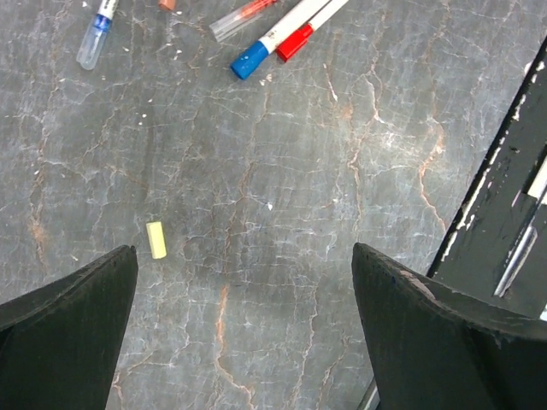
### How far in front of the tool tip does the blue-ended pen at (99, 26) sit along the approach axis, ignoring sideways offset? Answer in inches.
Close to 8.5 in.

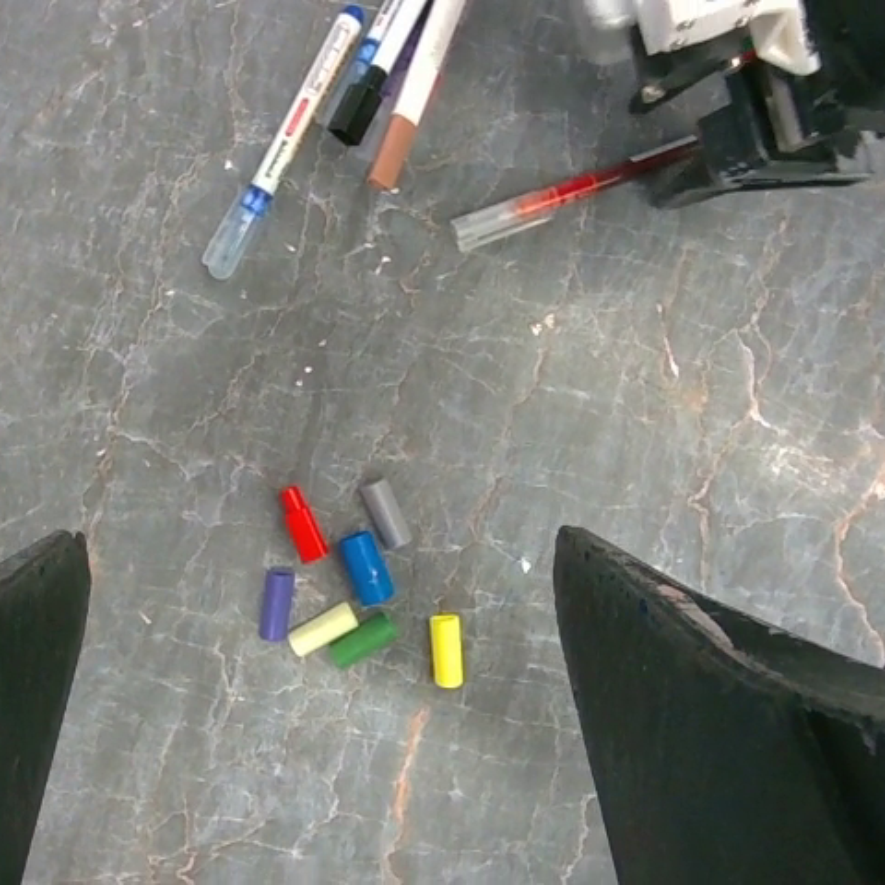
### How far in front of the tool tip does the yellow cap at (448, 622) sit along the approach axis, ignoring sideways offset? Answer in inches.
Close to 3.3 in.

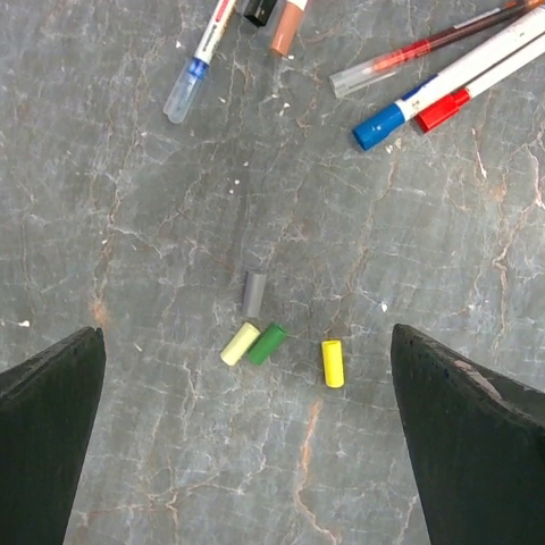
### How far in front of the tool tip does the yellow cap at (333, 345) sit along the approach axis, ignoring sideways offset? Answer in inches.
Close to 3.7 in.

